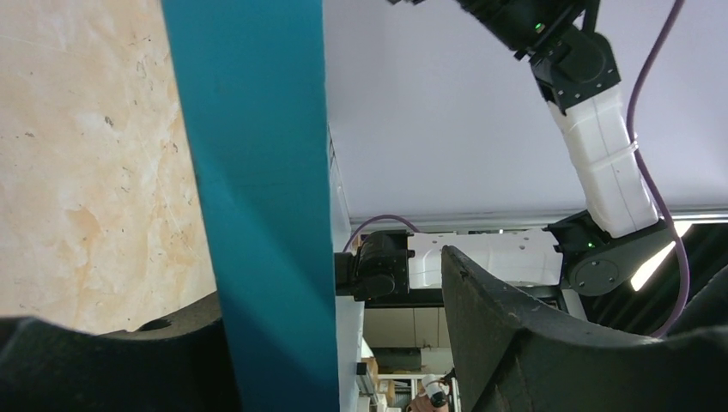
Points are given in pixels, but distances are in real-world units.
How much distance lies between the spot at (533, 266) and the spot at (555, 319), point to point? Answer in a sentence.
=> The 3D distance between the spot at (533, 266) and the spot at (555, 319) comes to 415 mm.
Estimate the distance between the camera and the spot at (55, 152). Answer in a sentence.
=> In camera coordinates, the spot at (55, 152) has a depth of 167 mm.
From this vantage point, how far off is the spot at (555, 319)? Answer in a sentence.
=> Seen from the camera, the spot at (555, 319) lies at a depth of 77 mm.
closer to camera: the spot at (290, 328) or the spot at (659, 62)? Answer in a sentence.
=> Of the spot at (659, 62) and the spot at (290, 328), the one nearer the lens is the spot at (290, 328).
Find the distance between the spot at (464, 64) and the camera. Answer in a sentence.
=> The camera sees the spot at (464, 64) at a depth of 629 mm.
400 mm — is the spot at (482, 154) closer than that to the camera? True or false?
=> False
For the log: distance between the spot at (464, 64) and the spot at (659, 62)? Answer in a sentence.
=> Measured point to point, the spot at (464, 64) and the spot at (659, 62) are 320 mm apart.
